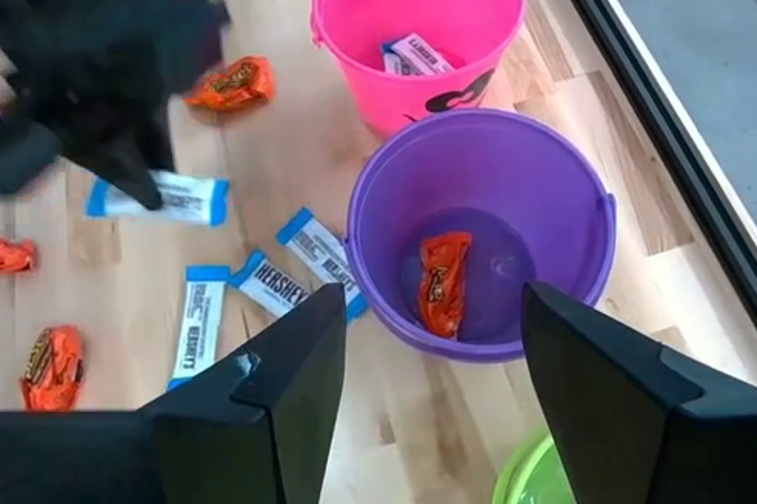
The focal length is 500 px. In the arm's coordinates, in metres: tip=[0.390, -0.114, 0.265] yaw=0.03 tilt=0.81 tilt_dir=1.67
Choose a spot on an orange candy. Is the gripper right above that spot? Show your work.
Orange candy: pixel (445, 281)
Where the gripper would land: (442, 417)
Error right in the picture ~ 0.005 m
Error up in the picture ~ 0.089 m
Picture right, in the arm's axes = (cos(yaw), sin(yaw)) = (cos(0.03), sin(0.03)) = (1.000, 0.030)
Picture up, in the arm's axes = (-sin(yaw), cos(yaw)) = (-0.030, 1.000)
Move = error right * picture right + error up * picture up = 0.005 * (1.000, 0.030) + 0.089 * (-0.030, 1.000) = (0.002, 0.089) m
New position = tip + move = (0.390, -0.114) + (0.002, 0.089) = (0.392, -0.025) m
Length of the move = sqrt(0.002**2 + 0.089**2) = 0.089 m
Lined up (within 0.02 m)? 0.089 >= 0.02, so no
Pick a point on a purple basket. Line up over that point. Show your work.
Purple basket: pixel (479, 228)
Where the gripper would land: (442, 417)
Error right in the picture ~ 0.033 m
Error up in the picture ~ 0.138 m
Picture right, in the arm's axes = (cos(yaw), sin(yaw)) = (cos(0.03), sin(0.03)) = (1.000, 0.030)
Picture up, in the arm's axes = (-sin(yaw), cos(yaw)) = (-0.030, 1.000)
Move = error right * picture right + error up * picture up = 0.033 * (1.000, 0.030) + 0.138 * (-0.030, 1.000) = (0.029, 0.139) m
New position = tip + move = (0.390, -0.114) + (0.029, 0.139) = (0.419, 0.025) m
Length of the move = sqrt(0.029**2 + 0.139**2) = 0.142 m
Lined up to begin with (within 0.02 m)? 0.142 >= 0.02, so no
